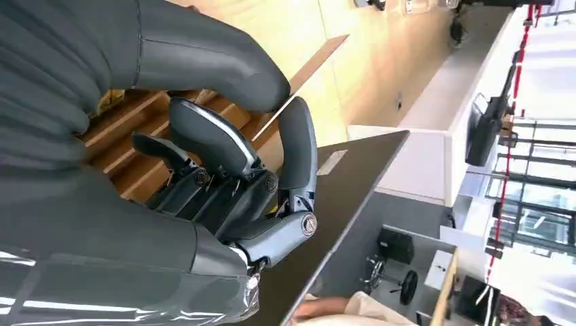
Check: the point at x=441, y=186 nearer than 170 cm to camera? yes
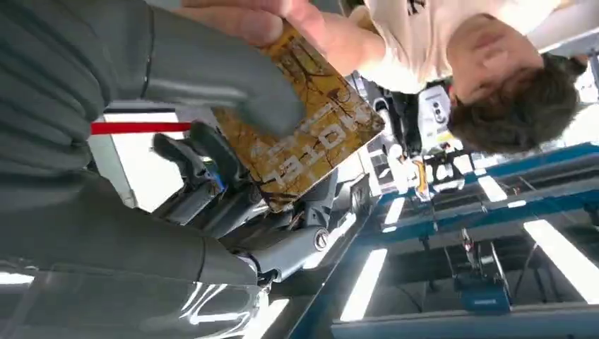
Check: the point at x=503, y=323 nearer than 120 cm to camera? no
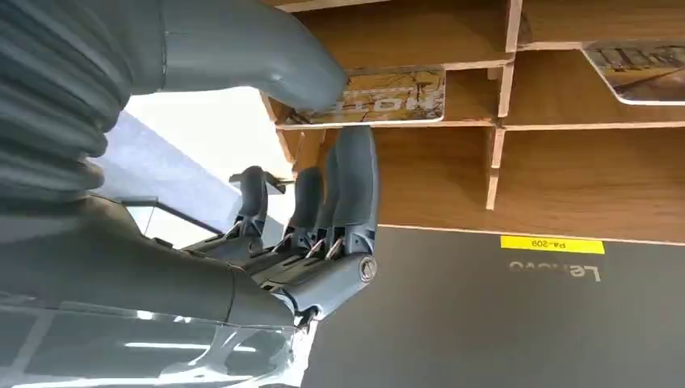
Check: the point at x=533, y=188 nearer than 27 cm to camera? yes
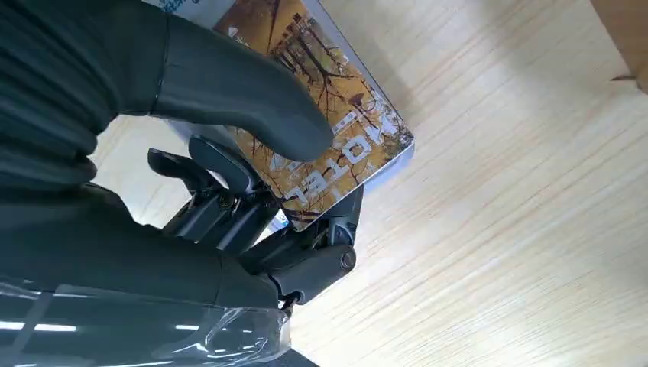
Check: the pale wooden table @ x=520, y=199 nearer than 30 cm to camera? yes
